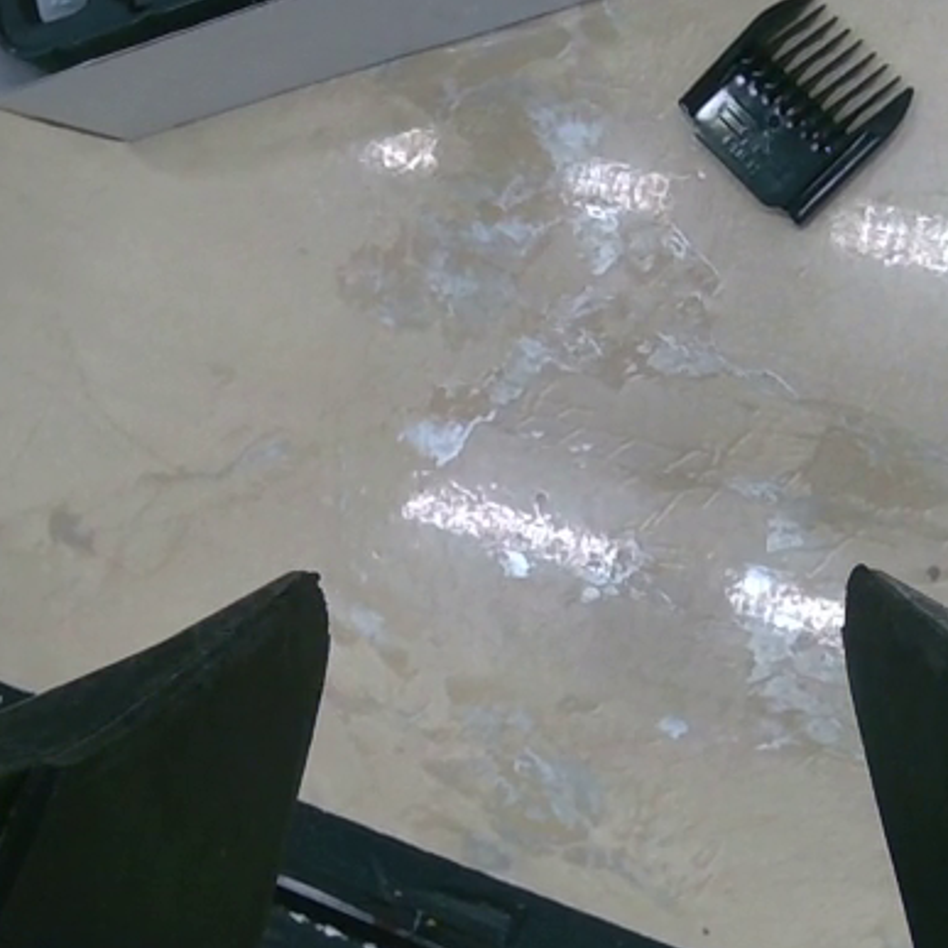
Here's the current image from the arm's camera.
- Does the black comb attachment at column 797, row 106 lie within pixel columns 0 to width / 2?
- No
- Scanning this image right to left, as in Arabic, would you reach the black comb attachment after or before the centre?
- Before
